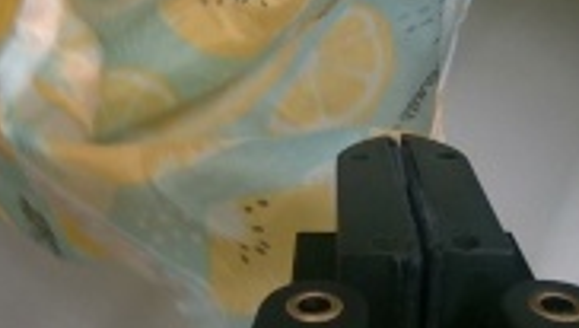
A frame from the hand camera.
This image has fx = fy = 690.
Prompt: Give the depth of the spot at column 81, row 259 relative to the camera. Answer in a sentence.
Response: The estimated depth of the spot at column 81, row 259 from the camera is 198 millimeters.

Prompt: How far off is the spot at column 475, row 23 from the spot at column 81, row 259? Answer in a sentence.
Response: The vector from the spot at column 81, row 259 to the spot at column 475, row 23 has a length of 179 millimeters.

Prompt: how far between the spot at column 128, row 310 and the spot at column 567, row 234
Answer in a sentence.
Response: The actual distance between the spot at column 128, row 310 and the spot at column 567, row 234 is close to 135 millimeters.

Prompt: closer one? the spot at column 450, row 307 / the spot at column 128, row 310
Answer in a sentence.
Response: Of the spot at column 450, row 307 and the spot at column 128, row 310, the one in front from the camera's view is the spot at column 450, row 307.

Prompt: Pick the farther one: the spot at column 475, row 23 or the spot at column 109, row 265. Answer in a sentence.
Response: Ranking the spot at column 475, row 23 and the spot at column 109, row 265 by depth, the farther comes out as the spot at column 475, row 23.

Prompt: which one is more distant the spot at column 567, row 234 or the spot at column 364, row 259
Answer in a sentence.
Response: In terms of distance to the camera, between the spot at column 567, row 234 and the spot at column 364, row 259 the larger belongs to the spot at column 567, row 234.

